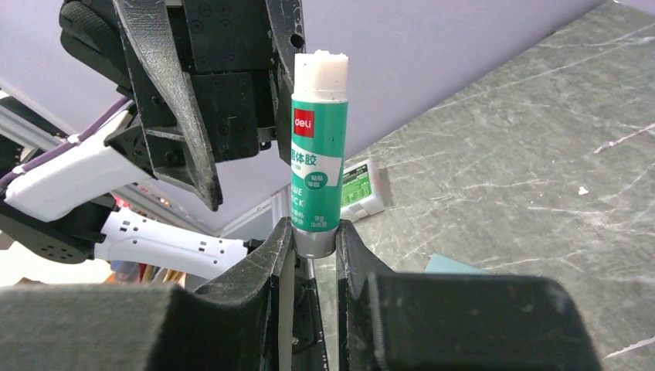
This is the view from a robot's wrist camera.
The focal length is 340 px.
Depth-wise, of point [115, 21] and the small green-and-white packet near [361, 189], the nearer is point [115, 21].
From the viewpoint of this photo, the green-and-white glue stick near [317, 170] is 11.7 centimeters away.
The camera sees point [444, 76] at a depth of 69.5 centimeters.
